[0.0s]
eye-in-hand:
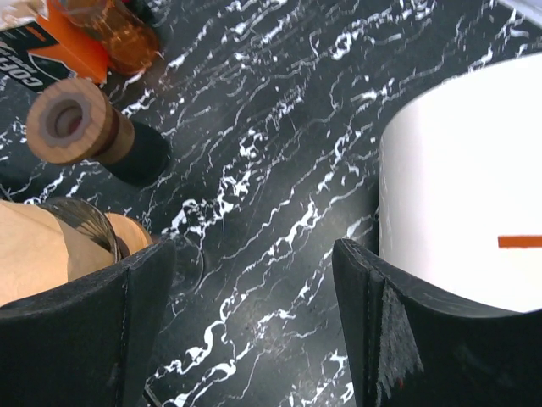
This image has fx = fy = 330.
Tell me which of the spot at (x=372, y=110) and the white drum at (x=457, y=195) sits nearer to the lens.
white drum at (x=457, y=195)
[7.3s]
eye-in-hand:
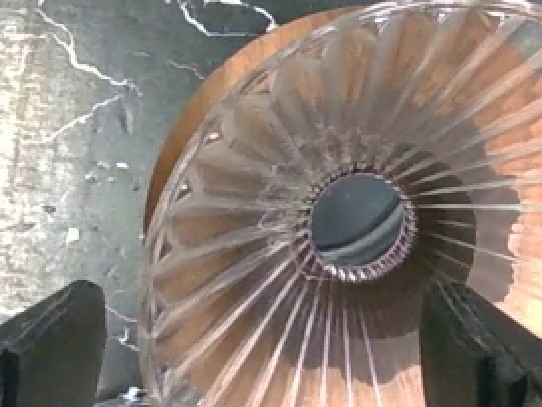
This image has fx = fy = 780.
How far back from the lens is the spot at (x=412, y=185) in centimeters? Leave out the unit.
17.8
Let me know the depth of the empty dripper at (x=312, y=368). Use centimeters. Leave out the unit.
17.3
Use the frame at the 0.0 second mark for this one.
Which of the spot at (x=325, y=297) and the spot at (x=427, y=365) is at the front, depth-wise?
spot at (x=427, y=365)
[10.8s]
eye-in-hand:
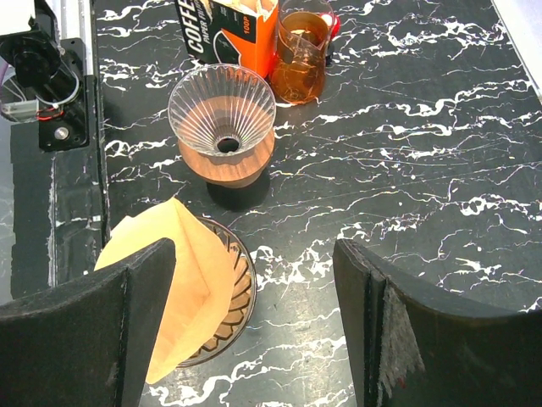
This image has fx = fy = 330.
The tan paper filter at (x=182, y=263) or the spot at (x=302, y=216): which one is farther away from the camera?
spot at (x=302, y=216)
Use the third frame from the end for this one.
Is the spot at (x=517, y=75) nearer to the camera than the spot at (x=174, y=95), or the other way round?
spot at (x=517, y=75)
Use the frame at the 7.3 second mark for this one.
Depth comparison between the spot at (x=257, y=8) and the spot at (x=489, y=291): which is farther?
spot at (x=257, y=8)
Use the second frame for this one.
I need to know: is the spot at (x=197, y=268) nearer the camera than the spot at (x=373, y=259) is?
Yes
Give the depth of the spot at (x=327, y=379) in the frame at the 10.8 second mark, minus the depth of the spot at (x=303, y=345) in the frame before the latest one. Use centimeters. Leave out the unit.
24.1
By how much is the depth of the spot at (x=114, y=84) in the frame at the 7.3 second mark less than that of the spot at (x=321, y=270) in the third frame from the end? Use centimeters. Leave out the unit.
12.4
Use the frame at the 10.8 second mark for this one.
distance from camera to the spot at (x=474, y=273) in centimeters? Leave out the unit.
45.9
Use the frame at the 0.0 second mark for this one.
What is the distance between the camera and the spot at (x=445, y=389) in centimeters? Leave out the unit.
6.4
